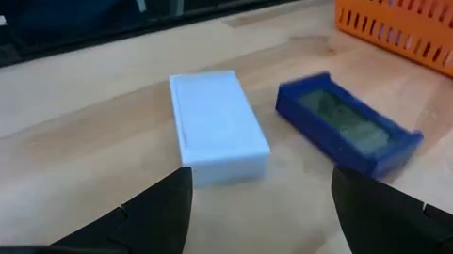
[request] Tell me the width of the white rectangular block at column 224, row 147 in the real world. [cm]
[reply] Approximately 3.3 cm.
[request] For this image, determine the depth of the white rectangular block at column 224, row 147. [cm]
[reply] About 11.8 cm from the camera.
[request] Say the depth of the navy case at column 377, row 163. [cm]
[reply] Estimated at 12.1 cm.
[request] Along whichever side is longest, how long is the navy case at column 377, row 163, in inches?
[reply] I'd say 2.6 in.
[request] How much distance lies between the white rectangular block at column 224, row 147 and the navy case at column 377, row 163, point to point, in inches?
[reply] 2.4 in
